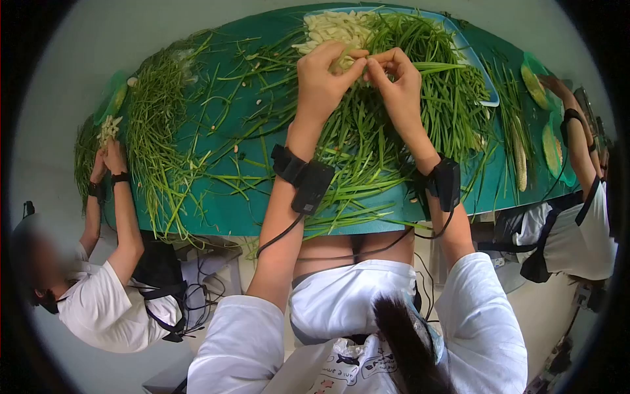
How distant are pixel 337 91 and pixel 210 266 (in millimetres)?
910

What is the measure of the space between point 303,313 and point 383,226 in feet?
0.887

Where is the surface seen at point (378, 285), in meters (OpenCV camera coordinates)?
(0.143, 0.214, 0.413)

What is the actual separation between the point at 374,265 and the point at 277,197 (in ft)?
0.987

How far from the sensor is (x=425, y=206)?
316 millimetres

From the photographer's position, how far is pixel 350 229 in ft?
1.095

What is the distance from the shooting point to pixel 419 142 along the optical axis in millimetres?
246

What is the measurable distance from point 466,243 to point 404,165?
0.579 feet

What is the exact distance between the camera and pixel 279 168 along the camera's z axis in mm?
268

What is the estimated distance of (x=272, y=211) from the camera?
28.7 centimetres

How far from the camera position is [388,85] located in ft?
0.722

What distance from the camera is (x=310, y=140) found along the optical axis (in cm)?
25.5

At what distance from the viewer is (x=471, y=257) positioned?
0.748ft

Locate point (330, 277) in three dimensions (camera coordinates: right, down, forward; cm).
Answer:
(3.2, 19.7, 43.7)

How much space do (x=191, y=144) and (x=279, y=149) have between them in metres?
0.253

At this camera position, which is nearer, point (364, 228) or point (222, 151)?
point (364, 228)

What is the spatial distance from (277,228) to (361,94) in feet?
0.826

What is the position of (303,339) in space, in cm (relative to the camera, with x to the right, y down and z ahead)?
(-2.7, 33.3, 36.5)

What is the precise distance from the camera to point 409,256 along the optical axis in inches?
17.90
